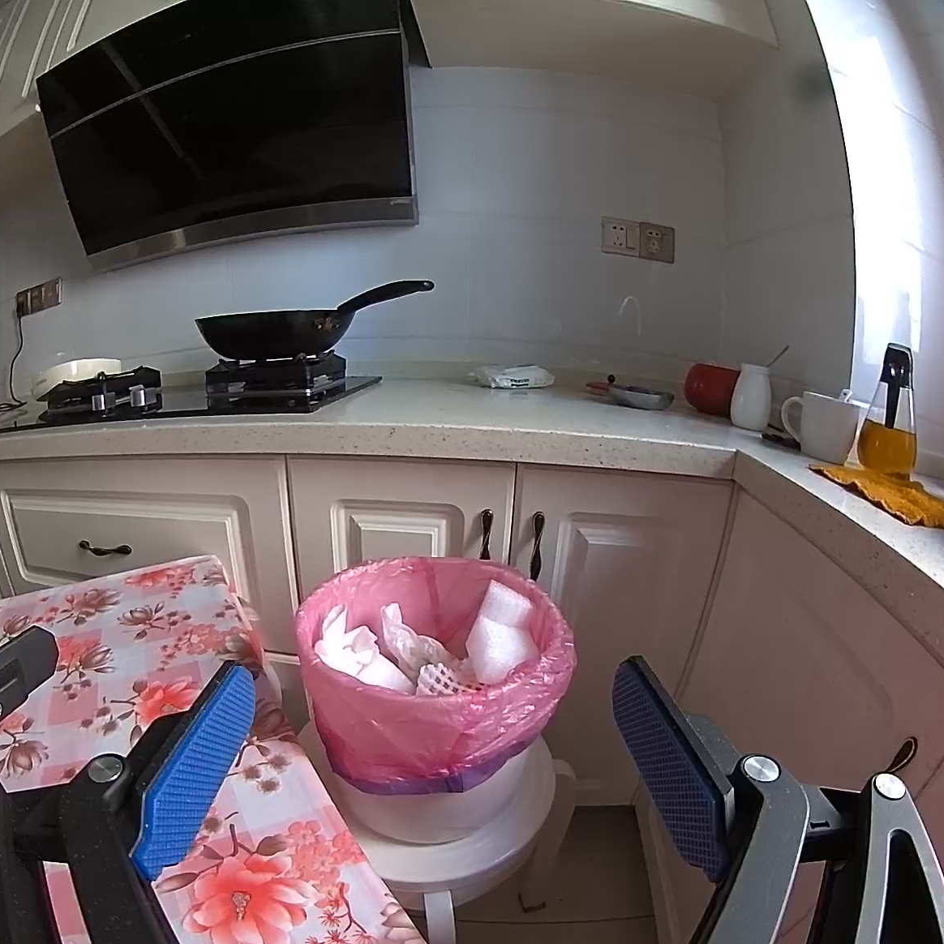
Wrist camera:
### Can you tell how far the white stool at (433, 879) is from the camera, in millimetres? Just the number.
394

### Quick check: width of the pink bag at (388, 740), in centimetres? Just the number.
21.1

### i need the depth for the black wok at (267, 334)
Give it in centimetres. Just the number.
75.6

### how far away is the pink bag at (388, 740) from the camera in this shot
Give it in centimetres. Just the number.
33.9

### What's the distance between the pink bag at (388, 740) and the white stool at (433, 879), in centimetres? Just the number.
19.0

